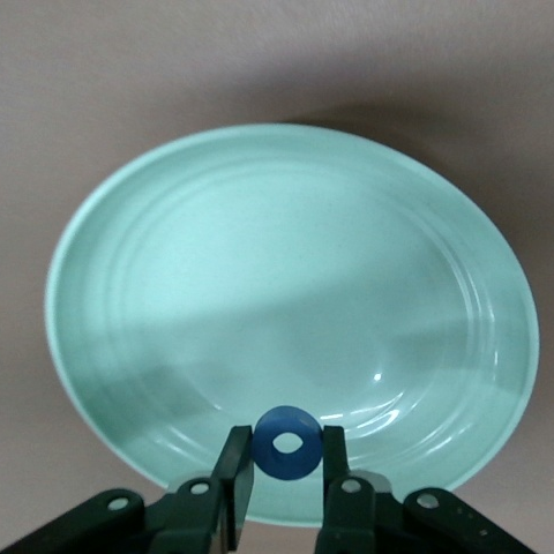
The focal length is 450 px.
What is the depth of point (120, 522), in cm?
10.3
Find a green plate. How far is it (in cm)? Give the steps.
Location: (287, 255)
Edge pixels: (45, 299), (536, 319)
Size in pixels = √((536 − 45)² + (319 − 299)²) = 491 px
Real size ≈ 18.5 cm
Distance = focal length × real size ÷ size in pixels = 450 × 18.5 ÷ 491 = 17.0 cm
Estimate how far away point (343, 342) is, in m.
0.200
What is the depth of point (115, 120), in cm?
16.7
